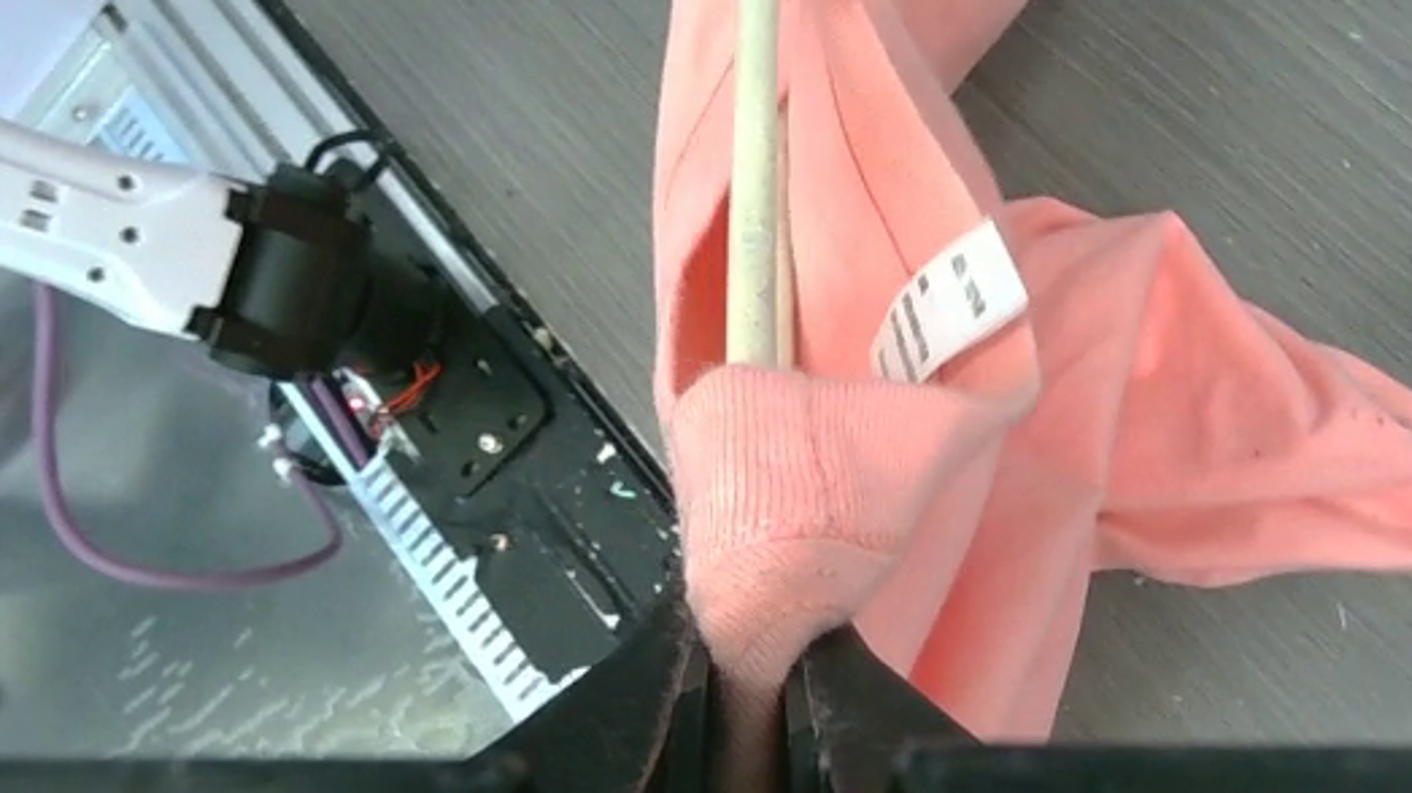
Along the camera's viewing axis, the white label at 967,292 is 17cm out.
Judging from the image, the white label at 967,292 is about 3cm long.
